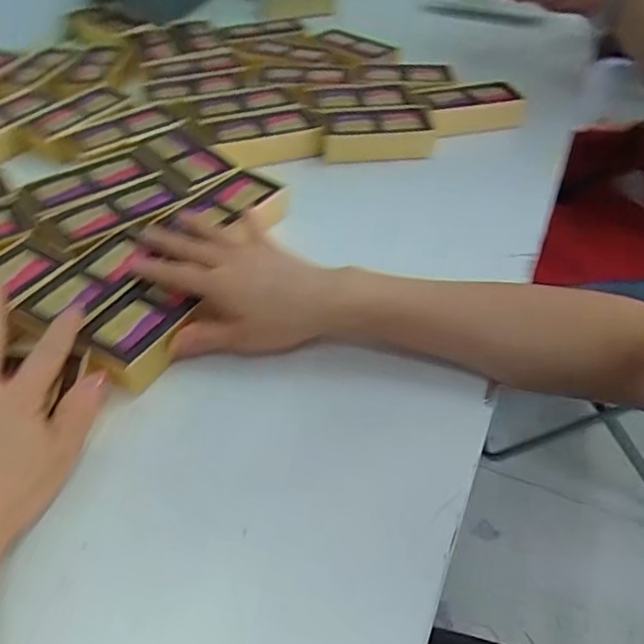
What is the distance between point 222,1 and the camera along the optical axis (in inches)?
35.15

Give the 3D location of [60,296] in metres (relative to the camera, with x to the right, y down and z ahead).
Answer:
(-0.188, -0.018, 0.408)

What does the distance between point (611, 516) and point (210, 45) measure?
3.511ft

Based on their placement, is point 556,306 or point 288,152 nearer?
point 556,306

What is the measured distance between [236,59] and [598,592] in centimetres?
106.0

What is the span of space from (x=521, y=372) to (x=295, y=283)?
0.545ft

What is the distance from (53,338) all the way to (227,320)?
11.3cm

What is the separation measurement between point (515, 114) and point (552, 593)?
2.702ft

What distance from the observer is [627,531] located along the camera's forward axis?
1.075 metres

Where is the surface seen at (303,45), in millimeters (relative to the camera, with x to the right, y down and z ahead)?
(-24, -358, 736)

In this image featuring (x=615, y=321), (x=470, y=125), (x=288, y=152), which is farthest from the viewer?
(x=470, y=125)

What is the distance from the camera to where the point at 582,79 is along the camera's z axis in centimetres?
76.3

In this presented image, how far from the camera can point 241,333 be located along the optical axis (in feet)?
1.275

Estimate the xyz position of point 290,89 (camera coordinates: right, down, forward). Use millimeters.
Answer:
(-36, -264, 647)

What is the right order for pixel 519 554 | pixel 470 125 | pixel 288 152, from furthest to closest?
pixel 519 554, pixel 470 125, pixel 288 152

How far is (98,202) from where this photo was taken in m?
0.487

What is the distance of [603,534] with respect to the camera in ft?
3.537

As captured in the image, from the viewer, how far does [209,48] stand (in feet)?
2.354

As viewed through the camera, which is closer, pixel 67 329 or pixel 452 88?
pixel 67 329

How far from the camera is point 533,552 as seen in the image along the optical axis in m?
1.054

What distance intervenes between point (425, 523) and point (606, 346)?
0.166 m

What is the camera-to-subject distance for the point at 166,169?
533 millimetres

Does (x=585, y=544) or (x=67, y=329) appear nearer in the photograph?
(x=67, y=329)
